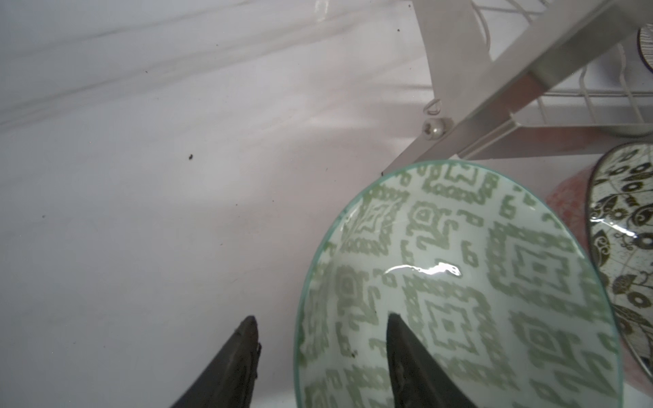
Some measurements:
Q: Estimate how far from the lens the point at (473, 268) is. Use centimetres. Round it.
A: 12
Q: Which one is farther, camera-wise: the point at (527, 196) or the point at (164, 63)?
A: point at (164, 63)
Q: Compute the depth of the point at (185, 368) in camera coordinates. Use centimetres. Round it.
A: 11
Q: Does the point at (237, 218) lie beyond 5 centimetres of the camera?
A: Yes
